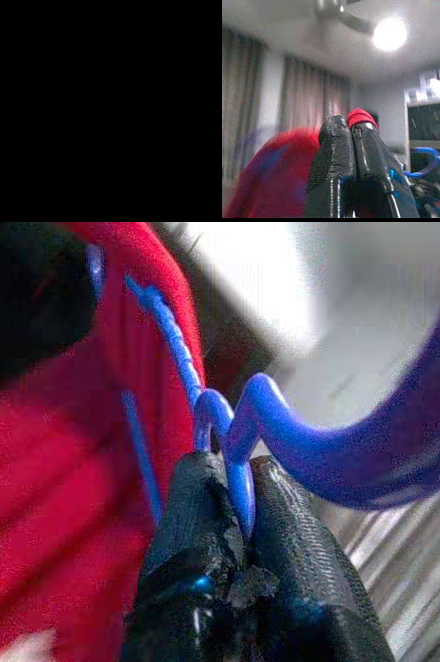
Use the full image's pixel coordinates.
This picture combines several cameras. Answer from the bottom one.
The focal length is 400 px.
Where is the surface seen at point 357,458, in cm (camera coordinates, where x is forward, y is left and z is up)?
(5.1, -1.7, -0.2)

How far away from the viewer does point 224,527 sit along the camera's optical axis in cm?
6.7

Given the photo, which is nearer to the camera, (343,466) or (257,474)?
(343,466)

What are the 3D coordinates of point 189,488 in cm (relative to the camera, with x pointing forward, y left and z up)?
(7.4, 0.6, -0.9)

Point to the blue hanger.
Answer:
[349, 467]

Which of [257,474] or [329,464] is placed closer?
[329,464]

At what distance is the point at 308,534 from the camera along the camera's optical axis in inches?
2.57

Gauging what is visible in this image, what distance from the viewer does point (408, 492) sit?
0.049 m

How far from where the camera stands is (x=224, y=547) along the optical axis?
0.209 feet

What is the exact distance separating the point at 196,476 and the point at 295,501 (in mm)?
19

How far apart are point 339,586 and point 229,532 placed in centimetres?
1.9

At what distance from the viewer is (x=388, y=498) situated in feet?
0.168

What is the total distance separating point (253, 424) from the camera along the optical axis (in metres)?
0.064

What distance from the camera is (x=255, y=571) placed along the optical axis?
0.063m

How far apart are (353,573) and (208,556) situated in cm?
2.3

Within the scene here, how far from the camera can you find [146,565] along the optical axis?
0.065 meters
